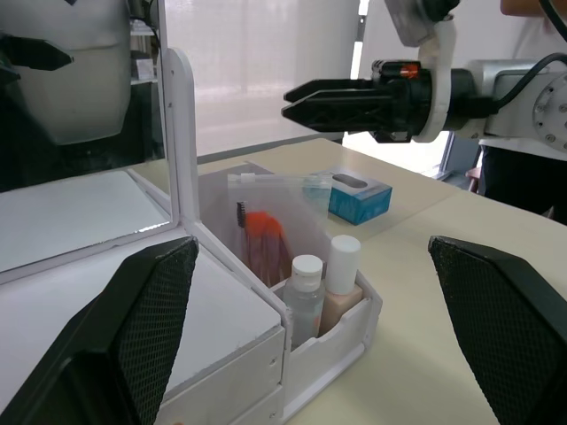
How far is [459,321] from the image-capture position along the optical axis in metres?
0.085

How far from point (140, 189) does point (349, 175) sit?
0.400 m

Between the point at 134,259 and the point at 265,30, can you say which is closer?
the point at 134,259

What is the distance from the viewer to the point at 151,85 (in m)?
0.220

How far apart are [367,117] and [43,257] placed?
0.815 feet

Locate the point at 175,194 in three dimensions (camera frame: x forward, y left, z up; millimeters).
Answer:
(255, 77, 13)

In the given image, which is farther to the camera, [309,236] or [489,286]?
[309,236]

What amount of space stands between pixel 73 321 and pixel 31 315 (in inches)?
7.15

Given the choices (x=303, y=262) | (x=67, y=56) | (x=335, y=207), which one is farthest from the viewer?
(x=335, y=207)

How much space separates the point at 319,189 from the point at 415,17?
0.149 m

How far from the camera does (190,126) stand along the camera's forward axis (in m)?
0.226

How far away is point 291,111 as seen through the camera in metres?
0.276

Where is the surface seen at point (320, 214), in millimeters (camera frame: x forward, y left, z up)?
(311, -35, -3)

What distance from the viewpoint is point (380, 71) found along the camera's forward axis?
10.65 inches

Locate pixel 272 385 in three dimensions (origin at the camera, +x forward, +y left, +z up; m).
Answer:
(0.209, 0.005, -0.105)

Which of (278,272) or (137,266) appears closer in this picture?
(137,266)

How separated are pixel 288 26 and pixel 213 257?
79.0 cm

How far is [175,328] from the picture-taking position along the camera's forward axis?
82mm

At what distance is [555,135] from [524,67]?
0.194 ft

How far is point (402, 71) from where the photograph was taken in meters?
0.267

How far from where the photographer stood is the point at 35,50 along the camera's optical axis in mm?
175

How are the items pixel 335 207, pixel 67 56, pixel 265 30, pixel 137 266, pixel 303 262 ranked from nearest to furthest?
1. pixel 137 266
2. pixel 67 56
3. pixel 303 262
4. pixel 335 207
5. pixel 265 30

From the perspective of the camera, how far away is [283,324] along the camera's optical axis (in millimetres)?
204
